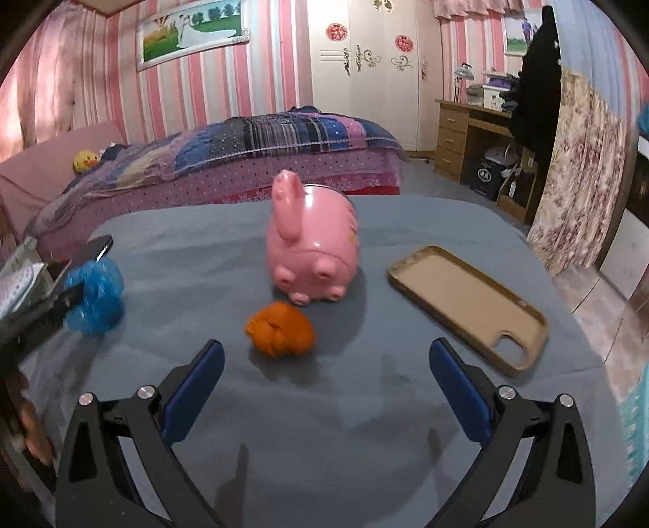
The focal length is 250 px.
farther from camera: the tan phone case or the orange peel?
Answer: The tan phone case.
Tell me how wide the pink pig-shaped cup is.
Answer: Around 7 cm.
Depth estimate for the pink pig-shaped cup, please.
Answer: Around 16 cm.
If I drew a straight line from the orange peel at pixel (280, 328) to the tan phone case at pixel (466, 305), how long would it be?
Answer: Around 15 cm.
